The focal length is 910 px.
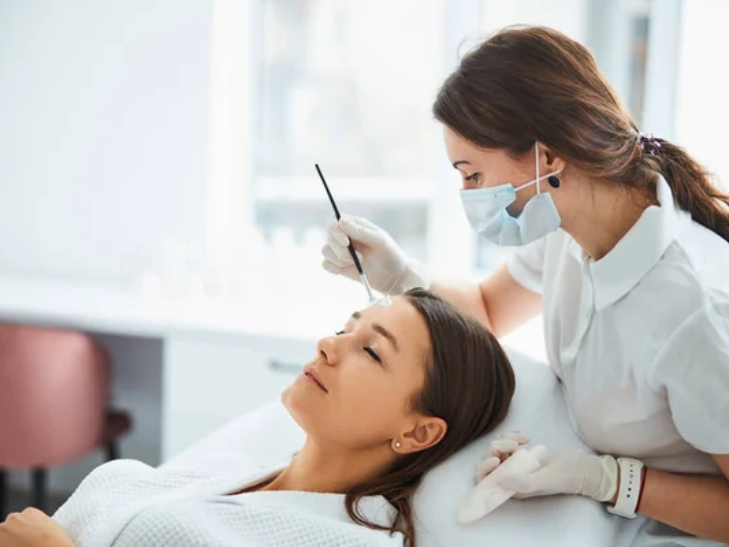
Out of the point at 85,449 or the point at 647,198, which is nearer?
the point at 647,198

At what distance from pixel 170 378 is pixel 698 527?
1.48m

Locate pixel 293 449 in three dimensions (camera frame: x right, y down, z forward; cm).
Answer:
(-13, 31, 162)

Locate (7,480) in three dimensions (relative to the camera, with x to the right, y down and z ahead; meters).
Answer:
(-1.12, 0.65, 2.86)

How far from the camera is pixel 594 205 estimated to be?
1.36 metres

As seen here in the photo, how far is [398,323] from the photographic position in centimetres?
138

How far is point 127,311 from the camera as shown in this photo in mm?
2479

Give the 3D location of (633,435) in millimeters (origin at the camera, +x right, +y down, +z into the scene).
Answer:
(396, 238, 1327)

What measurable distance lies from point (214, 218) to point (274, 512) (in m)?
1.73

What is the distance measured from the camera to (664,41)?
2348 millimetres

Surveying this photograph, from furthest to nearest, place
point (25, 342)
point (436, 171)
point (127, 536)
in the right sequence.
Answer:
point (436, 171)
point (25, 342)
point (127, 536)

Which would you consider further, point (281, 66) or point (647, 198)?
point (281, 66)

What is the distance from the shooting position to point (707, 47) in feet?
7.39

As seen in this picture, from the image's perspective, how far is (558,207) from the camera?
1.36m

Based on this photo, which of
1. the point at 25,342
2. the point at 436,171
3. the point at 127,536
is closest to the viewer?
the point at 127,536

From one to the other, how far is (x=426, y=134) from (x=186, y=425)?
1225 millimetres

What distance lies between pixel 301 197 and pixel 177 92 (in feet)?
1.81

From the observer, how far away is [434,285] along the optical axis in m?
1.71

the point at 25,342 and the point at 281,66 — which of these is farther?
the point at 281,66

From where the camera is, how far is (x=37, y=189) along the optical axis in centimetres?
298

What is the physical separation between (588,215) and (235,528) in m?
0.68

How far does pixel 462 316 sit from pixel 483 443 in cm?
20

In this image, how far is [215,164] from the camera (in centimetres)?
285
